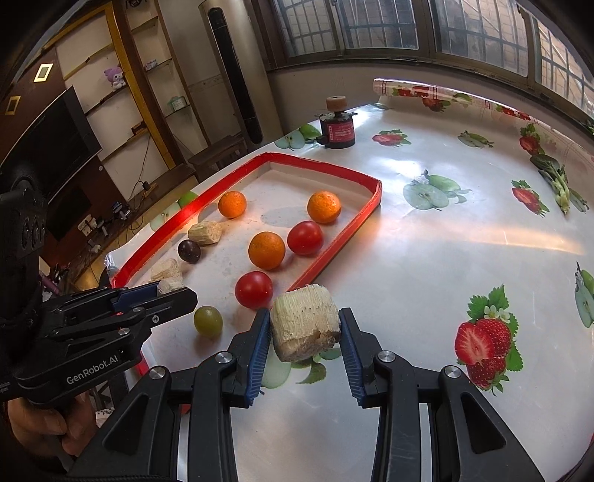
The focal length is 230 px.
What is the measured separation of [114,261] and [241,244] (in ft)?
0.724

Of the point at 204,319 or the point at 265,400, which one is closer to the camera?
the point at 265,400

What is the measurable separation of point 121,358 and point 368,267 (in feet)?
0.644

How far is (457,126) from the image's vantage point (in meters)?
0.372

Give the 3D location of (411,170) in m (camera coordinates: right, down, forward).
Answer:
(0.155, -0.122, 0.284)

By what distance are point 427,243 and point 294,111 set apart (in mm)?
2009

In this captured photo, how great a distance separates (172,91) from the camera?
1.319 m

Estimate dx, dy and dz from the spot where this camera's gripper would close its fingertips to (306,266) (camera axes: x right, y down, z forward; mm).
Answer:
(2, -26, 83)

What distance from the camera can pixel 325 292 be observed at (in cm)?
11.1

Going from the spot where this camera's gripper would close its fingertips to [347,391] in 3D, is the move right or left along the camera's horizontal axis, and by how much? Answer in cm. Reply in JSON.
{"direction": "right", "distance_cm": 3.0}

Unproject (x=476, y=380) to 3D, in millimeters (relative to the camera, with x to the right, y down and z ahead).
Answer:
(129, 93, 113)

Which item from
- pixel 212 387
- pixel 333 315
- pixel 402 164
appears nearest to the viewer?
pixel 212 387

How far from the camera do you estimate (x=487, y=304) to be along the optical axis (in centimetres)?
14.6

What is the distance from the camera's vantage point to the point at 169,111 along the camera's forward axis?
1.397m

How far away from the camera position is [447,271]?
6.99 inches

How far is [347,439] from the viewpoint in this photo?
4.49 inches

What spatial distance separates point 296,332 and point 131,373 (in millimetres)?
193

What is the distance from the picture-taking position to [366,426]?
4.62 inches

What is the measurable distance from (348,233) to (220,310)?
0.138 metres

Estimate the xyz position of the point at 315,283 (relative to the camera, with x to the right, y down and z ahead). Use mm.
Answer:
(11, 25, 202)

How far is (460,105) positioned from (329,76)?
4.296 feet

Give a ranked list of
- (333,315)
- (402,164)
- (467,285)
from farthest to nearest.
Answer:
(402,164) → (467,285) → (333,315)

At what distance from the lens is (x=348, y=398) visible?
0.440 ft

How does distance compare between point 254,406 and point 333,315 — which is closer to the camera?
point 333,315

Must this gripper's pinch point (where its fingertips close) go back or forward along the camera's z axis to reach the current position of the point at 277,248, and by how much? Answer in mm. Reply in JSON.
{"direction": "forward", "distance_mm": 72}

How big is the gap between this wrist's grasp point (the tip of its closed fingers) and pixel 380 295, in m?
0.081

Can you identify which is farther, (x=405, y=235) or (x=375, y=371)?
(x=405, y=235)
